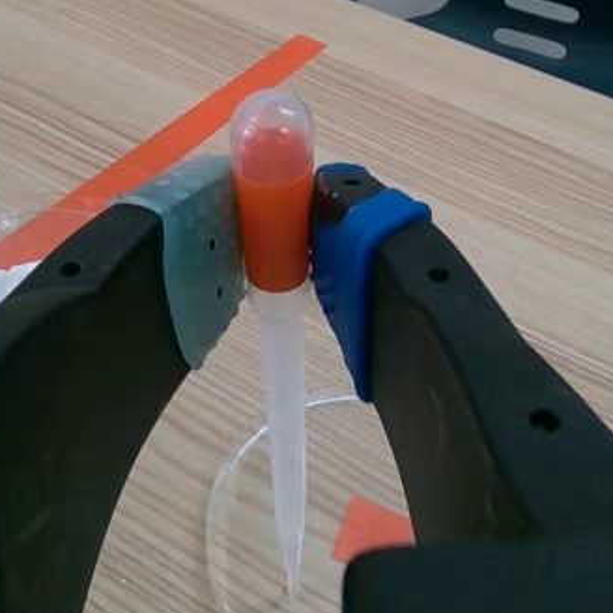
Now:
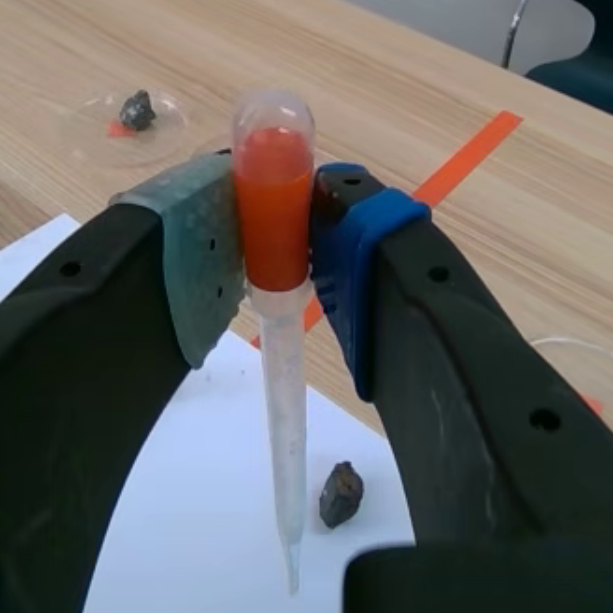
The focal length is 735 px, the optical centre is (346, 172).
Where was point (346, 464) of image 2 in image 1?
out of view
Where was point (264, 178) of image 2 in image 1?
moved
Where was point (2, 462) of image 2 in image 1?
on the gripper
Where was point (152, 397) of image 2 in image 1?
on the gripper
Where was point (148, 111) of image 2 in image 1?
out of view
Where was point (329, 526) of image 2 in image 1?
out of view
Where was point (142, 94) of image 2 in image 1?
out of view
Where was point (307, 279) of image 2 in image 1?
on the gripper
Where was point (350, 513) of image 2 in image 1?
out of view
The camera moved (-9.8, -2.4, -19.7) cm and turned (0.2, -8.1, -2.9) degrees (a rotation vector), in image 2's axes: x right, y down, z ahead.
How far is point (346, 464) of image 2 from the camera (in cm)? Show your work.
In image 1: out of view, so can't triangulate
Depth ≈ 35.2 cm
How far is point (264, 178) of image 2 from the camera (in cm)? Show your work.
In image 1: it moved, so can't triangulate
Depth ≈ 10.1 cm
